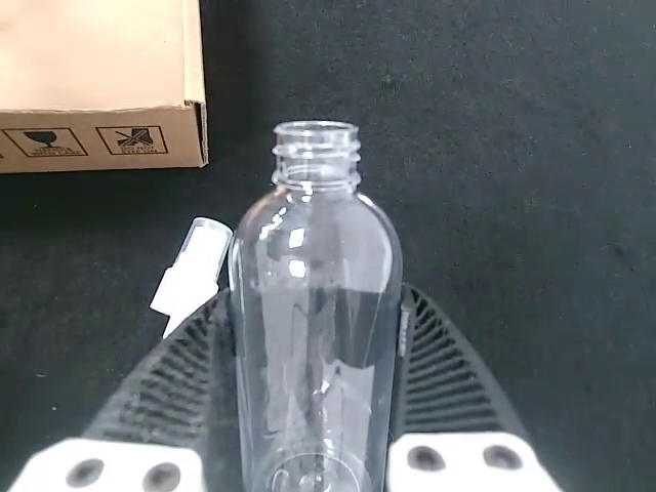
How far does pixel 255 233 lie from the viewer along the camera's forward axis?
134 millimetres

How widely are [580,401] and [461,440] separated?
0.156 m

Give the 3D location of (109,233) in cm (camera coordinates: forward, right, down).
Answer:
(19.9, -9.1, -0.3)

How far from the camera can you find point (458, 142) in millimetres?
238

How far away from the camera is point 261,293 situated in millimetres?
132

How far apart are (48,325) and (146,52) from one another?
0.130m

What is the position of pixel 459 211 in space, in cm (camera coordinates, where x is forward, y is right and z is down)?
(22.9, 6.7, -1.4)

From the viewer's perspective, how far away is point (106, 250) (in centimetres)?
19.7

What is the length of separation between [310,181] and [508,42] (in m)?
0.193

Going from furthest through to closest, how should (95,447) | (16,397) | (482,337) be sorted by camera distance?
(482,337) → (16,397) → (95,447)

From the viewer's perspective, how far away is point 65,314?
7.41 inches

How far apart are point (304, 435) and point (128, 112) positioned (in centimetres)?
12.3

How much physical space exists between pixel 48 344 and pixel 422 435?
0.512ft

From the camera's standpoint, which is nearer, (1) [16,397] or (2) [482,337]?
(1) [16,397]

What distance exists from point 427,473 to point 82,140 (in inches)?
6.48

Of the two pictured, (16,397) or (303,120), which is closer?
(16,397)

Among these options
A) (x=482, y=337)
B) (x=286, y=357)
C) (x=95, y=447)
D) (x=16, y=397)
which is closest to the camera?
(x=95, y=447)

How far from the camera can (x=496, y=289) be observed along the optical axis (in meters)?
0.221

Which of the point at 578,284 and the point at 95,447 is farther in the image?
the point at 578,284

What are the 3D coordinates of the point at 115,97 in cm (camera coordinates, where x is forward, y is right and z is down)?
(21.2, -9.4, -6.5)

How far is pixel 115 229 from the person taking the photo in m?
0.200

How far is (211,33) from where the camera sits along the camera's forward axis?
0.235m

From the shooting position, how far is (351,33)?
246mm
